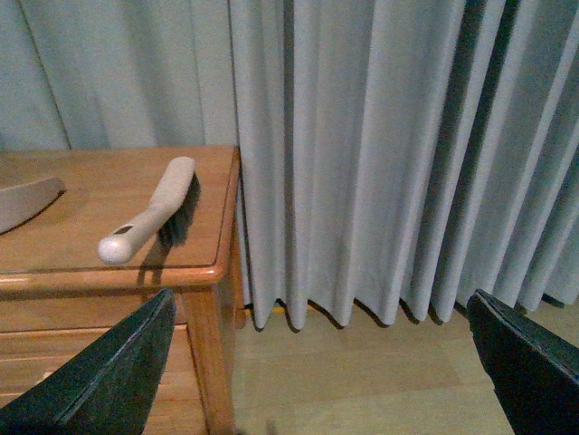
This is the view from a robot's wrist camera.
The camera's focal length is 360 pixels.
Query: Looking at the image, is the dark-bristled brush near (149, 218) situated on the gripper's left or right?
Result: left
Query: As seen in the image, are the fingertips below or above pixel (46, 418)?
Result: above
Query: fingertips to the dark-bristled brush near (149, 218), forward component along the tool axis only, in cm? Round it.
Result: 24
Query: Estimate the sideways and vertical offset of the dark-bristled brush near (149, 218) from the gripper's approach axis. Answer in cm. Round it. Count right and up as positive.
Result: [-15, -11]
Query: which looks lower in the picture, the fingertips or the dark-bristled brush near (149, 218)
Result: the fingertips
